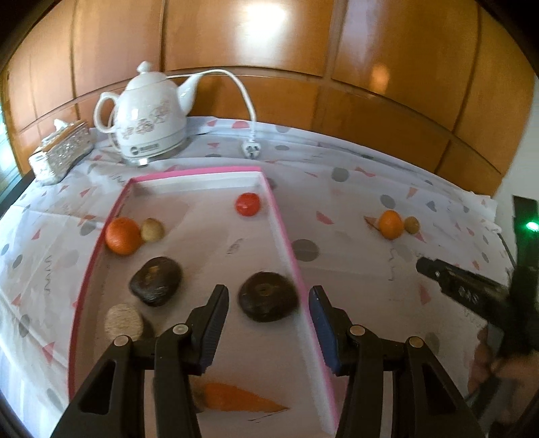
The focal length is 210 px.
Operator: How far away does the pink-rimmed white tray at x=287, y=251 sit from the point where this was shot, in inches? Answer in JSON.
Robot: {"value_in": 6.9}
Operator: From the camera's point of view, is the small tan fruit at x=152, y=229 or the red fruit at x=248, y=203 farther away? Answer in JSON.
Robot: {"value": "red fruit"}
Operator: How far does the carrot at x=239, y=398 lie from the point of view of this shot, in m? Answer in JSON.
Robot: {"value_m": 0.100}
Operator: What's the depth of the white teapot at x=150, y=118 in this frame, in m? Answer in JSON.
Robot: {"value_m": 0.263}
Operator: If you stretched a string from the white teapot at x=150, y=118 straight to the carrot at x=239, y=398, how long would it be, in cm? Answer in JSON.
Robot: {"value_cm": 38.2}
